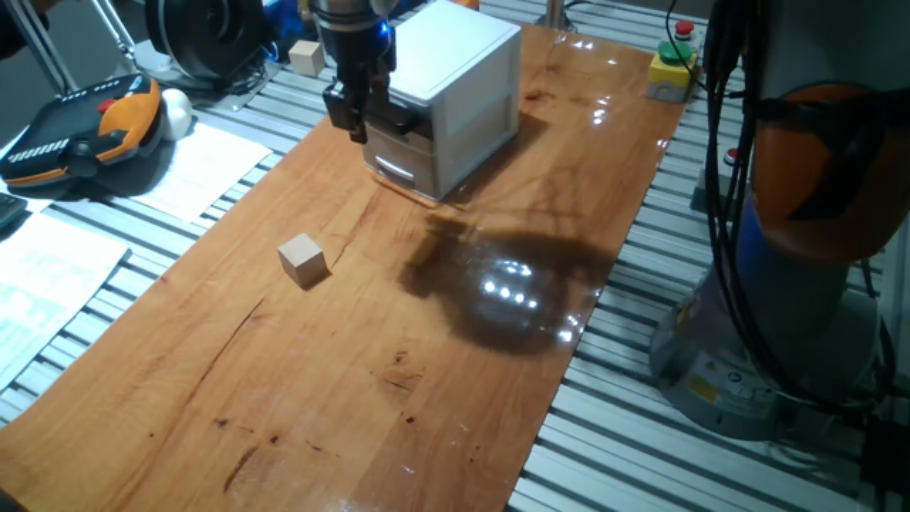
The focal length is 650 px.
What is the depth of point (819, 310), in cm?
64.6
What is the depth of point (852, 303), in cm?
65.2
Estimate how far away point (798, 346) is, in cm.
65.6
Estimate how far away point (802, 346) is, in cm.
65.6
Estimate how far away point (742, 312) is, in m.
0.67
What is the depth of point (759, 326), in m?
0.66
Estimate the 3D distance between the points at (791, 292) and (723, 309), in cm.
6.7
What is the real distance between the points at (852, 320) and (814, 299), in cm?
5.1
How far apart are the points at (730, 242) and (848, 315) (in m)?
0.13
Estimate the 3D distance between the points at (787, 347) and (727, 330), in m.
0.06
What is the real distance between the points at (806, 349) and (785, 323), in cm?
3.7
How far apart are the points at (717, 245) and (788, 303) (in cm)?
9.6
